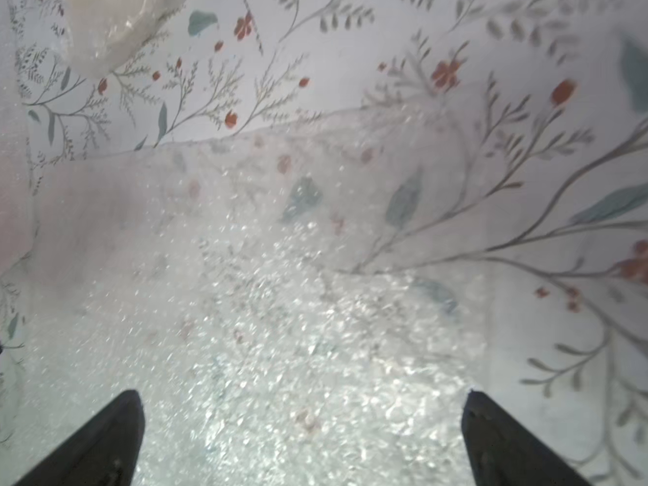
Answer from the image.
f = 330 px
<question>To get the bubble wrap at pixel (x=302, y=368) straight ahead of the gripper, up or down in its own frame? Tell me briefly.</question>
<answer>You'd move down.</answer>
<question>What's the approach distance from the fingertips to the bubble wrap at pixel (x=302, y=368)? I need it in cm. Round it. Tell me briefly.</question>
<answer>About 7 cm.</answer>
